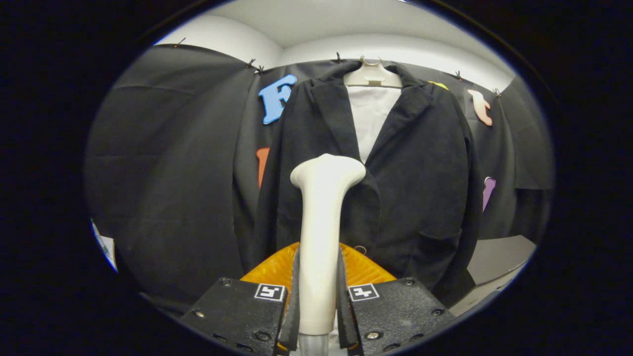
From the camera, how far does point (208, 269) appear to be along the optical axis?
0.61 metres

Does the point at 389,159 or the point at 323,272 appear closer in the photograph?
the point at 323,272

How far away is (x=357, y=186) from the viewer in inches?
9.45

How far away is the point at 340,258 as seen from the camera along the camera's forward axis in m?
0.11

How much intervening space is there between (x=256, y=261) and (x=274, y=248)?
0.239ft

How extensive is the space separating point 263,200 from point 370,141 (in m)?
0.24

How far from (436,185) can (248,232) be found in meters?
0.92

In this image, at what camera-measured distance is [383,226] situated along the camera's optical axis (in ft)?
0.74

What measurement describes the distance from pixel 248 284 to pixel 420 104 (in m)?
0.35

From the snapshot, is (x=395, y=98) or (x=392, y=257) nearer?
(x=392, y=257)

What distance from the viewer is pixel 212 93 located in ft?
1.85

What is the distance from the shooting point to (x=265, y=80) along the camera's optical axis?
822mm

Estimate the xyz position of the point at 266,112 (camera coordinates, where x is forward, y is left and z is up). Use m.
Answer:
(0.764, 0.297, 0.422)

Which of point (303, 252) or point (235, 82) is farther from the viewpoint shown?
point (235, 82)

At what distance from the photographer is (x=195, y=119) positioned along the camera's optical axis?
52.0 cm

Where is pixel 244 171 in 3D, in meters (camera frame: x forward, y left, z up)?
(0.759, 0.396, 0.049)

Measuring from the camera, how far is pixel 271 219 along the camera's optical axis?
0.29 meters

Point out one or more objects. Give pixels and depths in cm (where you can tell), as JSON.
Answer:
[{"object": "dark jacket", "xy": [415, 188], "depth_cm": 21.8}, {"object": "light grey ledge", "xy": [497, 259]}, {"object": "white ceiling", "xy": [346, 20]}, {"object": "pale wall", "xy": [316, 52]}, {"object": "pale hanger", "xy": [372, 75]}]
